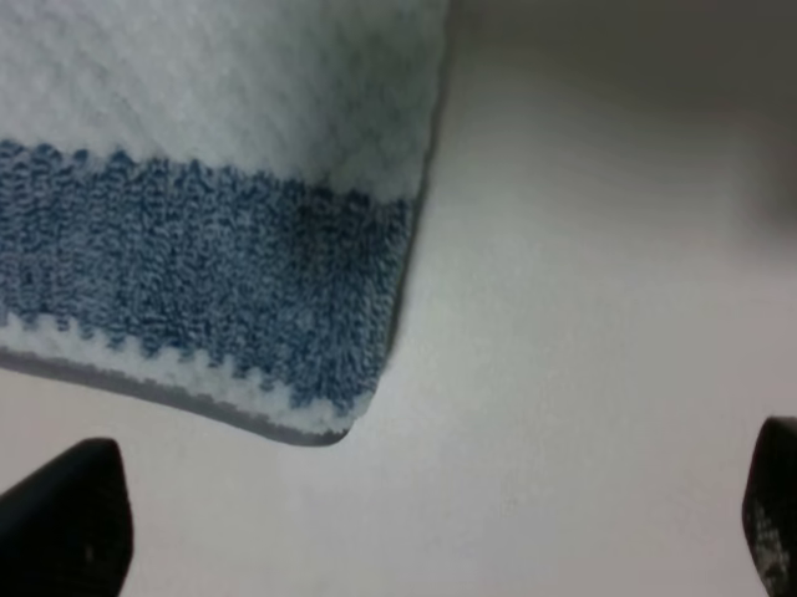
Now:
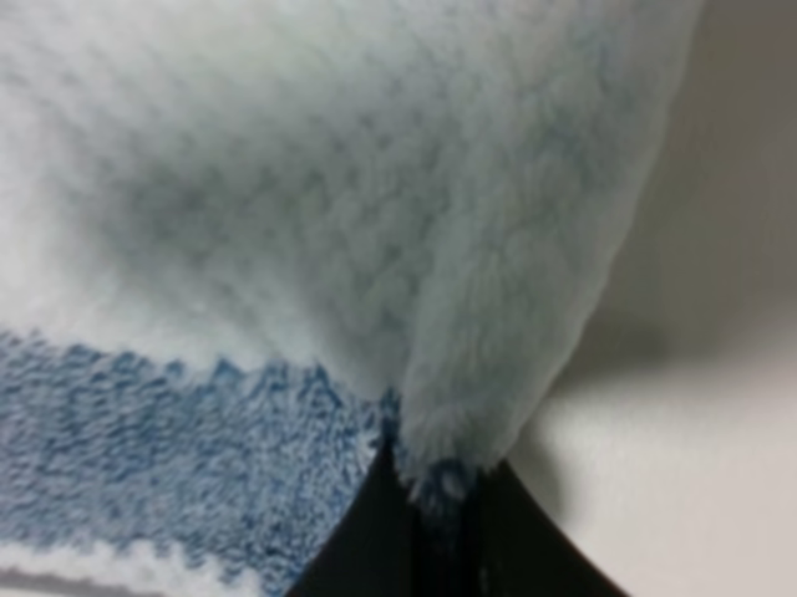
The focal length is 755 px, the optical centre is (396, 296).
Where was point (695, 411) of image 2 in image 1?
[536, 235]
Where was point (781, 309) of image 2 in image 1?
[597, 161]
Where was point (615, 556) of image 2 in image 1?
[475, 349]
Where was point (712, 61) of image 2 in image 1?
out of view
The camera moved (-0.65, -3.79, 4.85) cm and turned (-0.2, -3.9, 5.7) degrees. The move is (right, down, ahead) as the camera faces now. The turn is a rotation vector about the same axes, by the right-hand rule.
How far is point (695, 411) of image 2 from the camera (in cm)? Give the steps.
Match in image 1: (536, 235)
Lens distortion: small
Without the rotation = (536, 235) rotated by (0.2, 3.9, -5.7) degrees = (583, 215)
Parallax in y = 215 - 411 = -196 px
Pixels from centre = 215 - 296 = -81 px
Depth = (focal length * move down - pixels from centre * move ahead) / parallax = (755 * (-3.79) - (-81) * 4.85) / (-196) = (-2861.45 - (-392.85)) / (-196) = -2468.6 / (-196) = 12.6 cm
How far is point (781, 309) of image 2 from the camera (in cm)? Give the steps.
Match in image 1: (597, 161)
Lens distortion: small
Without the rotation = (597, 161) rotated by (0.2, 3.9, -5.7) degrees = (638, 133)
Parallax in y = 133 - 309 = -176 px
Pixels from centre = 133 - 296 = -163 px
Depth = (focal length * move down - pixels from centre * move ahead) / parallax = (755 * (-3.79) - (-163) * 4.85) / (-176) = (-2861.45 - (-790.55)) / (-176) = -2070.9 / (-176) = 11.8 cm
